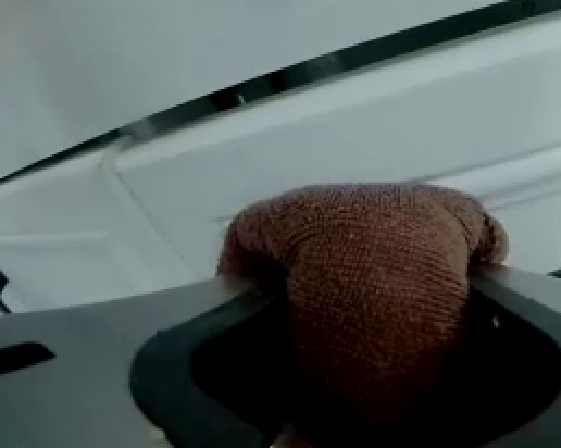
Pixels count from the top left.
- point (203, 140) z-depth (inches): 3.8
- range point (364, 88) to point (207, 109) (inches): 1.9
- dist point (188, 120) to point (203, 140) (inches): 0.4
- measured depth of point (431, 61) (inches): 2.4
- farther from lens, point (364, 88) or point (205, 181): point (205, 181)
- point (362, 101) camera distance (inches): 2.8
